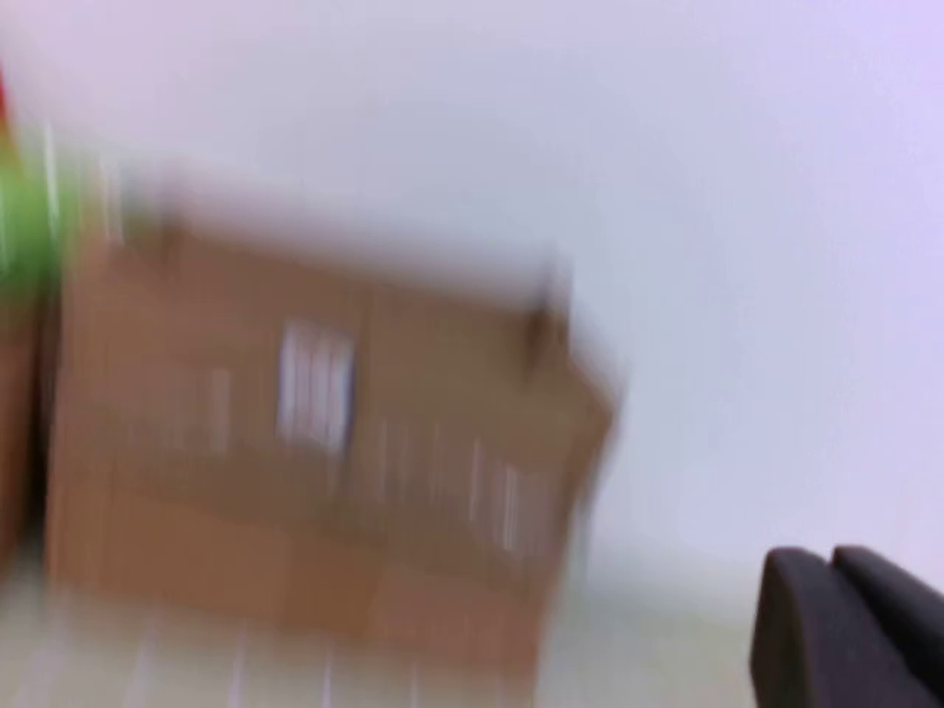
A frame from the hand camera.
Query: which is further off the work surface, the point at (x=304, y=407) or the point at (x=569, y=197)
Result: The point at (x=569, y=197) is higher.
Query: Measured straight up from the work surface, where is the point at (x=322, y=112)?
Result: It's 24.6 cm up.
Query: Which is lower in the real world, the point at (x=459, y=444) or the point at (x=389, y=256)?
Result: It's the point at (x=459, y=444).
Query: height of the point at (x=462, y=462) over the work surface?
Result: Its height is 12.0 cm.
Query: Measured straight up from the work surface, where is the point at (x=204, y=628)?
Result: Its height is 0.0 cm.
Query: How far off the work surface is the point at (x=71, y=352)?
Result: Its height is 12.9 cm.
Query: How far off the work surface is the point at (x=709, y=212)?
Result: It's 24.9 cm up.
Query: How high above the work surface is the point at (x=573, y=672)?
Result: It's 0.0 cm up.
